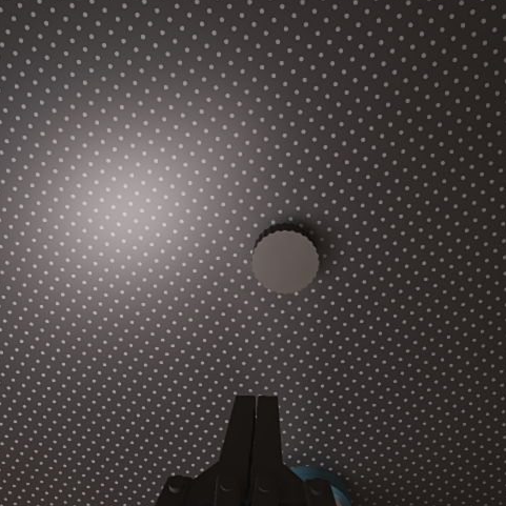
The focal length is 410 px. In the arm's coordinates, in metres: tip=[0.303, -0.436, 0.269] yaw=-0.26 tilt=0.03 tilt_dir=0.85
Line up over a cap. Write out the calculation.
Cap: pixel (285, 258)
Going straight down, the gripper lands at: (268, 261)
Offset right in the image: about 0.015 m
Offset up in the image: about 0.003 m
Image right, in the arm's axes = (cos(yaw), sin(yaw)) = (cos(-0.26), sin(-0.26)) = (0.966, -0.257)
Image up, in the arm's axes = (-sin(yaw), cos(yaw)) = (0.257, 0.966)
Move = offset right * image right + offset up * image up = 0.015 * (0.966, -0.257) + 0.003 * (0.257, 0.966) = (0.015, -0.001) m
New position = tip + move = (0.303, -0.436) + (0.015, -0.001) = (0.318, -0.437) m
Length of the move = sqrt(0.015^2 + (-0.001)^2) = 0.015 m
Lined up to begin with (within 0.02 m)? 0.015 < 0.02, so yes
